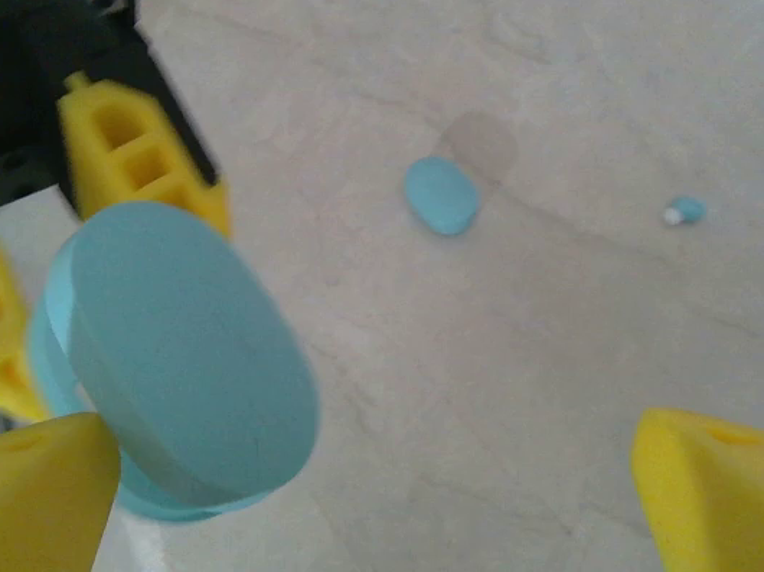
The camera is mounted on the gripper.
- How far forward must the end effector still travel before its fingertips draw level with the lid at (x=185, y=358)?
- 0.7 centimeters.
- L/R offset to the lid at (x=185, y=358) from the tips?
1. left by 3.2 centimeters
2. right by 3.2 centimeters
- 1.
